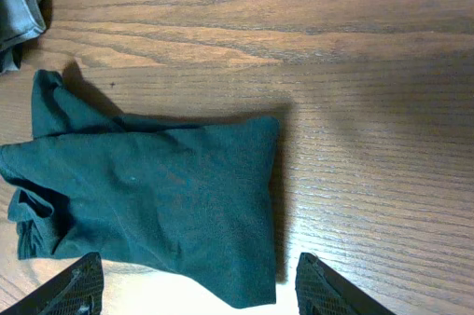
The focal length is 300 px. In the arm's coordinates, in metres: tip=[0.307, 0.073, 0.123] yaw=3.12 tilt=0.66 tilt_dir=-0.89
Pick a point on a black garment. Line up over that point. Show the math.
Black garment: at (142, 189)
Spot straight below the gripper: (278, 229)
Gap right in the picture: about -0.096 m
Gap up in the picture: about 0.025 m
Picture right, in the arm's axes = (cos(yaw), sin(yaw)) = (cos(3.12), sin(3.12)) = (-1.000, 0.022)
Picture up, in the arm's axes = (-sin(yaw), cos(yaw)) = (-0.022, -1.000)
Move = gap right * picture right + gap up * picture up = -0.096 * (-1.000, 0.022) + 0.025 * (-0.022, -1.000) = (0.095, -0.027) m
Target = tip + move = (0.307, 0.073) + (0.095, -0.027) = (0.402, 0.046) m
Distance to move = sqrt(0.095^2 + (-0.027)^2) = 0.099 m
Lined up already (within 0.02 m)? 0.099 >= 0.02, so no
